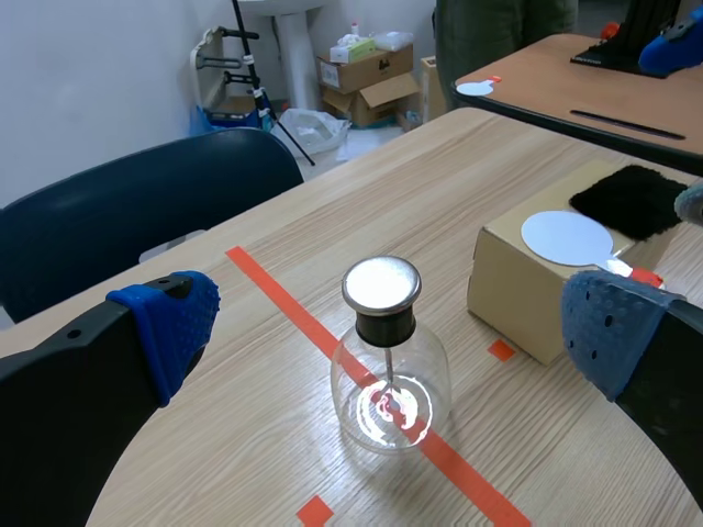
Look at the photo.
- Guess how far the spot at x=553, y=160 is from the lens.
- 643mm
- Estimate depth: the spot at x=522, y=344.
- 399mm
- Is it the spot at x=153, y=333 or the spot at x=522, y=383 that's closer to the camera?
- the spot at x=153, y=333
- For this image, determine the depth of the spot at x=104, y=493.
- 337mm
- Depth of the spot at x=616, y=238 from the viewer?
- 350mm
- How far is the spot at x=192, y=286 from me, looking through this camera?
- 103mm
